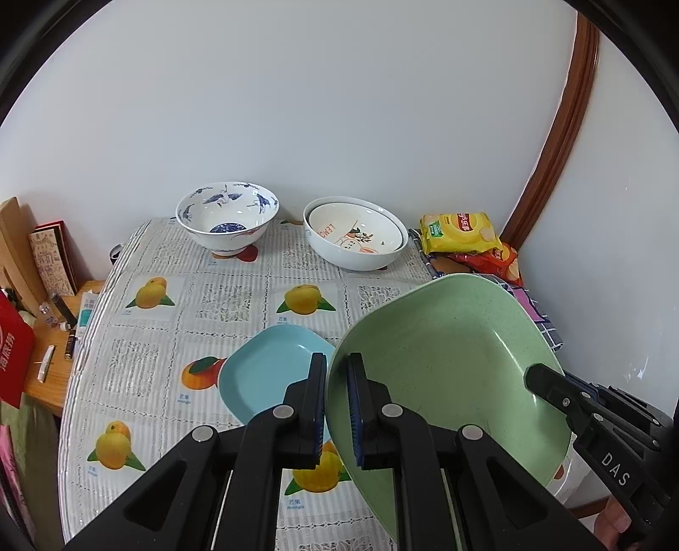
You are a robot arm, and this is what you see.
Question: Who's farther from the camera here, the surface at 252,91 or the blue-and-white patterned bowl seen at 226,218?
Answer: The blue-and-white patterned bowl seen at 226,218 is further away.

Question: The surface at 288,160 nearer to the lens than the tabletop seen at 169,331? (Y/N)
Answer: N.

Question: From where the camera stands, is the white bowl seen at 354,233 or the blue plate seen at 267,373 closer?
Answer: Going with the blue plate.

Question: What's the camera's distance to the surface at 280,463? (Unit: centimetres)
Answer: Maybe 6.5 cm.

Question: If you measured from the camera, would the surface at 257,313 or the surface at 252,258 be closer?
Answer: The surface at 257,313, it seems.

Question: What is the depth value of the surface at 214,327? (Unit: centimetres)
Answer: Roughly 32.9 cm from the viewpoint.

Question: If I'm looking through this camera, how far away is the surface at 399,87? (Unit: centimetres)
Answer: Close to 37.5 cm.

